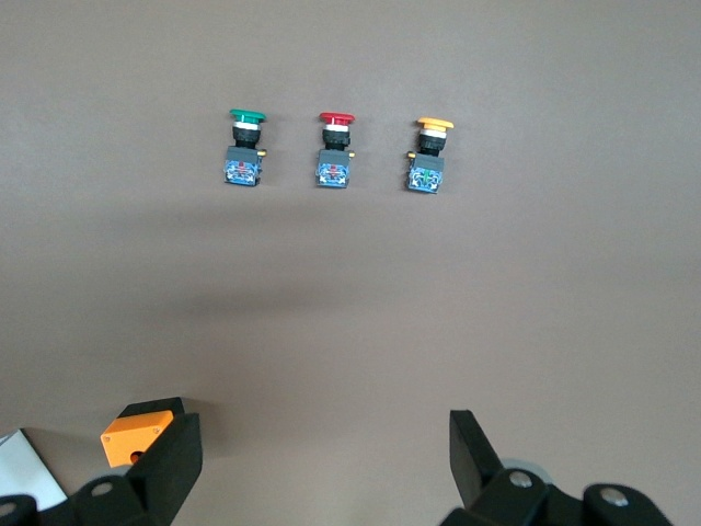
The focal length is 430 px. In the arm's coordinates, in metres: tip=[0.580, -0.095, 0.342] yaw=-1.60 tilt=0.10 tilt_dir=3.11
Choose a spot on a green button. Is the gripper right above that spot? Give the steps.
Green button: at (245, 144)
Going straight down, the gripper lands at: (340, 253)
Gap right in the picture: about -0.099 m
Gap up in the picture: about 0.125 m
Picture right, in the arm's axes = (cos(yaw), sin(yaw)) = (cos(-1.60), sin(-1.60)) = (-0.029, -1.000)
Picture up, in the arm's axes = (-sin(yaw), cos(yaw)) = (1.000, -0.029)
Move = gap right * picture right + gap up * picture up = -0.099 * (-0.029, -1.000) + 0.125 * (1.000, -0.029) = (0.128, 0.095) m
Goal = tip + move = (0.580, -0.095) + (0.128, 0.095) = (0.708, 0.000) m
Length of the move = sqrt(0.128^2 + 0.095^2) = 0.159 m
Lined up (within 0.02 m)? 0.159 >= 0.02, so no
